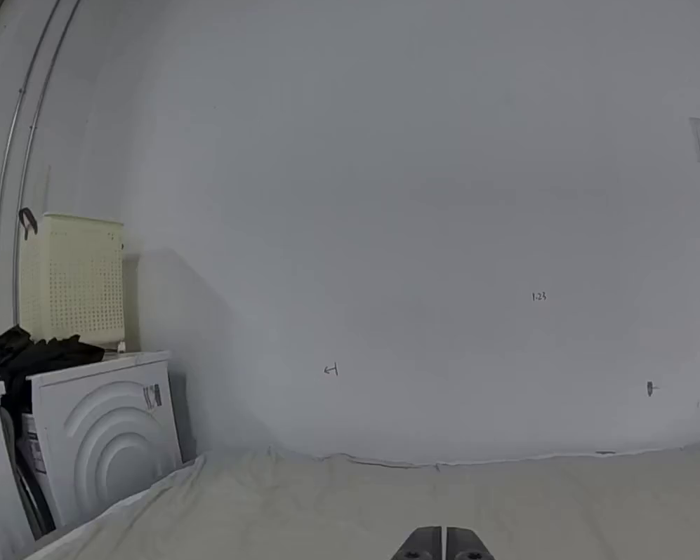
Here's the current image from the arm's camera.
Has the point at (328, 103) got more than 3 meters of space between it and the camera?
No
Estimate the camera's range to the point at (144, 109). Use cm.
Roughly 168.9 centimeters.
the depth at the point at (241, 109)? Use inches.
Roughly 57.7 inches from the viewpoint.
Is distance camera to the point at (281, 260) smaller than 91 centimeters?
No
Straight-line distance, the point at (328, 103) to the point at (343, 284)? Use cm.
It's about 63.7 centimeters.
